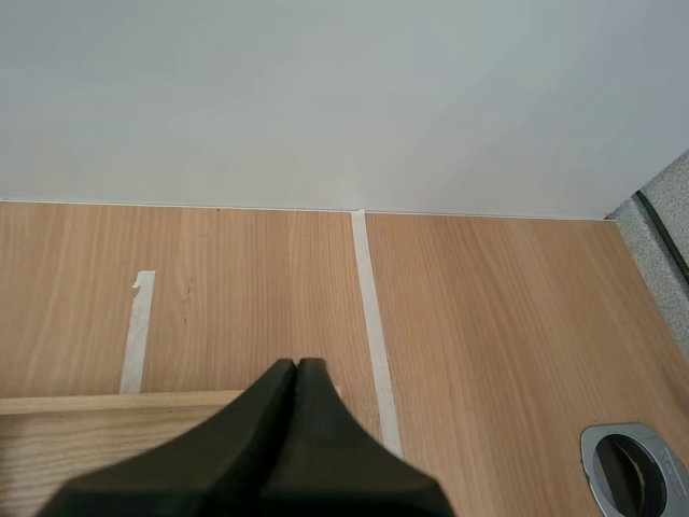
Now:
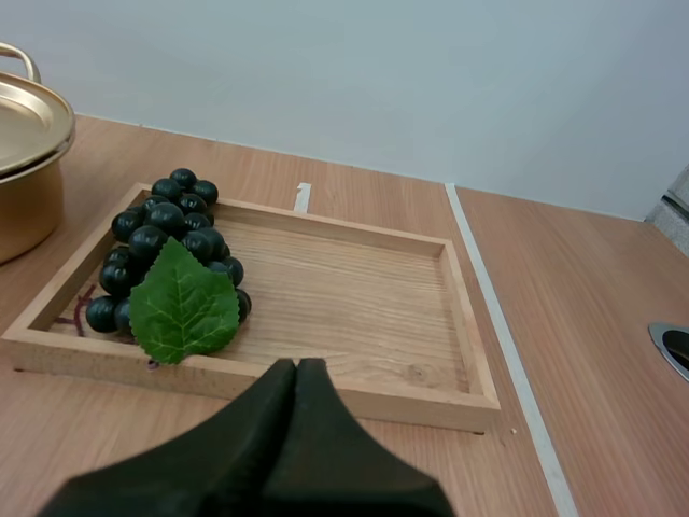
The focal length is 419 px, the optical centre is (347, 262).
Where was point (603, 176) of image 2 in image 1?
[559, 183]
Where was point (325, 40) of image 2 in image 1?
[107, 65]
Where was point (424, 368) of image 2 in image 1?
out of view
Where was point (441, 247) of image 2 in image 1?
hidden
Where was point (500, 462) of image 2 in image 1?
out of view
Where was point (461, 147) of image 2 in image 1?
[367, 172]
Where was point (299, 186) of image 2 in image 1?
[137, 282]
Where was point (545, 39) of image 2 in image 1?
[483, 34]
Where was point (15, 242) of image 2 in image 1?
out of view
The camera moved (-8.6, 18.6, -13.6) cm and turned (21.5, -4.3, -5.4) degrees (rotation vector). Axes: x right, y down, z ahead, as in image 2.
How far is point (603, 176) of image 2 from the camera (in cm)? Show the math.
Same point in image 1: (559, 183)
Lens distortion: small
Corrected for the turn = (559, 183) rotated by (-21.5, 4.3, 5.4) degrees = (602, 365)
Shift in y = 365 - 176 = 189 px
Pixels from centre = 365 - 262 = 103 px
Depth = (focal length * move down - pixels from centre * move ahead) / shift = (419 * 18.6 - 103 * (-13.6)) / 189 = (7793.4 - (-1400.8)) / 189 = 9194.2 / 189 = 48.6 cm
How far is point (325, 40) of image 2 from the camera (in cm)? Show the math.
Same point in image 1: (107, 65)
Lens distortion: small
Corrected for the turn = (107, 65) rotated by (-21.5, 4.3, 5.4) degrees = (178, 222)
Shift in y = 222 - 40 = 182 px
Pixels from centre = 222 - 262 = -40 px
Depth = (focal length * move down - pixels from centre * move ahead) / shift = (419 * 18.6 - (-40) * (-13.6)) / 182 = (7793.4 - 544) / 182 = 7249.4 / 182 = 39.8 cm
